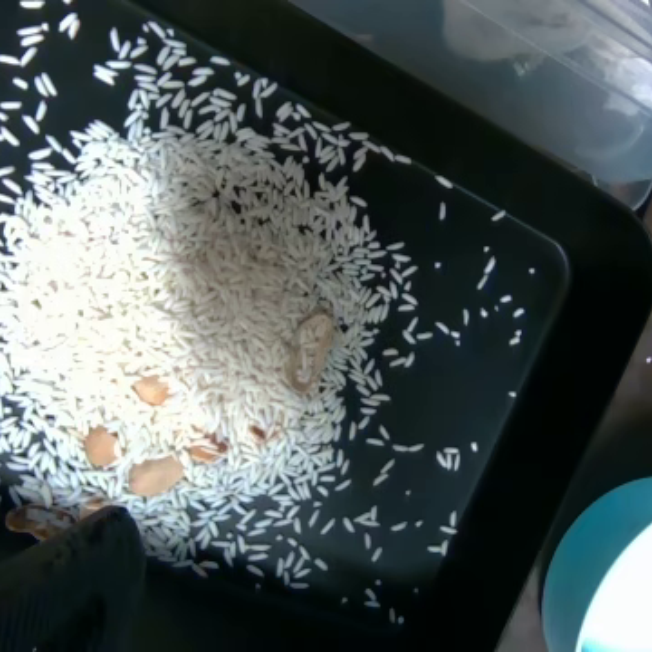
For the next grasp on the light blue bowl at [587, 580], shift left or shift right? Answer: Right.
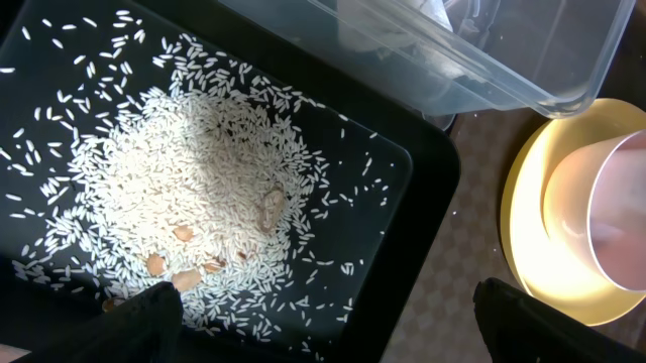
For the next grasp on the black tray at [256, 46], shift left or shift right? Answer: Left.
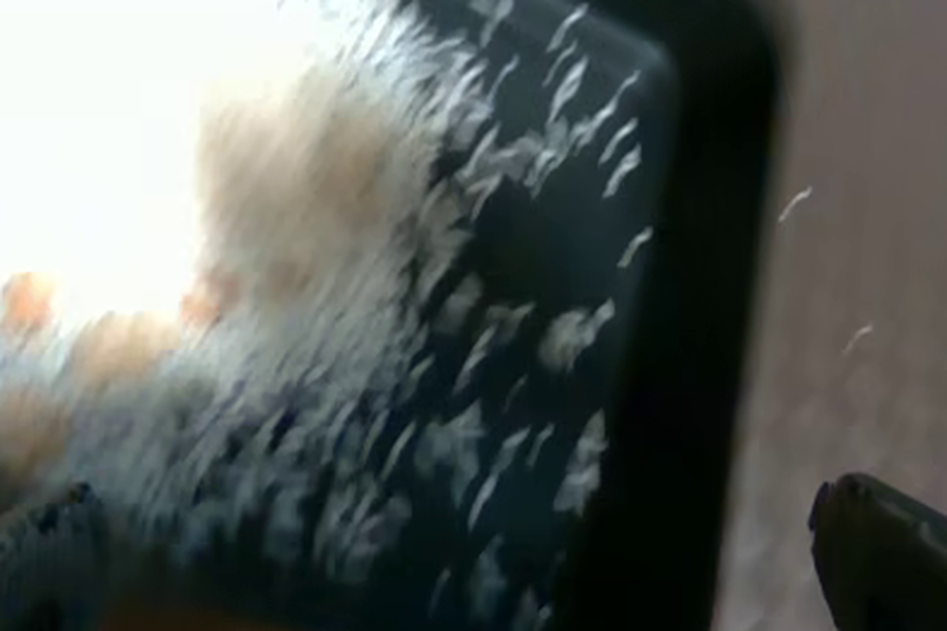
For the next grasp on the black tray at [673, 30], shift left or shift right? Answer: Right.
